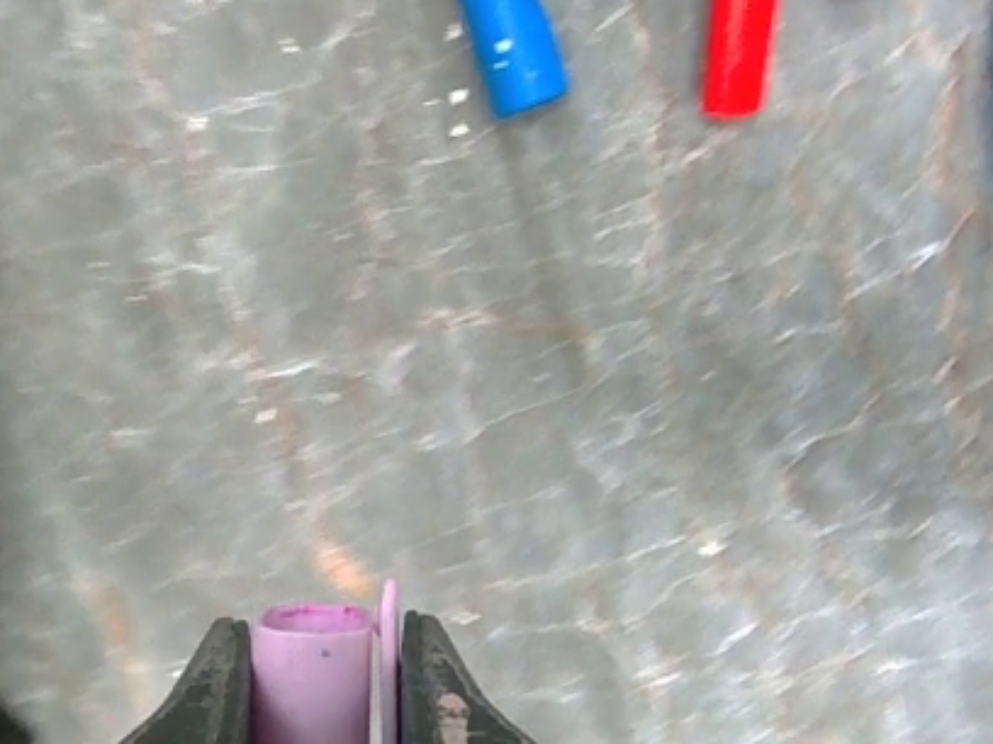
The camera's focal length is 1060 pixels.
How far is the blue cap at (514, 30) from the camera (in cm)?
22.0
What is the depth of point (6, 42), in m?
0.289
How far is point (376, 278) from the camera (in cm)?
26.6
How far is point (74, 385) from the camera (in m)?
0.327
